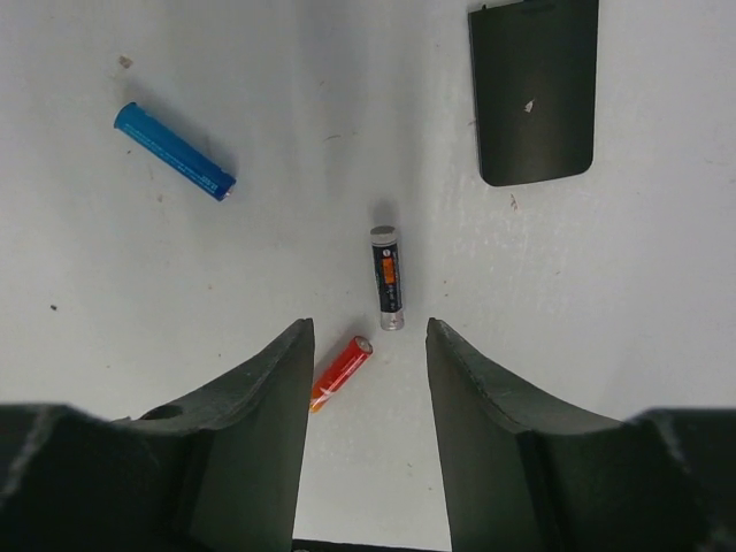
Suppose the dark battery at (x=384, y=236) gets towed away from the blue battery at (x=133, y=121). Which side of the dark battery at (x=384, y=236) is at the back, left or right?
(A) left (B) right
(A)
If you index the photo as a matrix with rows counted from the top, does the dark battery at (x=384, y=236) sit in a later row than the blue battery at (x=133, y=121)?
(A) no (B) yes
(B)
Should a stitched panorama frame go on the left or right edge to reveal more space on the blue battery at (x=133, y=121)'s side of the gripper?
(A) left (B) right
(A)
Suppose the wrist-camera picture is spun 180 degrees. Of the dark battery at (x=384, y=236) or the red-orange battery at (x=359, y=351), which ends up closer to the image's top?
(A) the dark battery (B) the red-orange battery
(B)
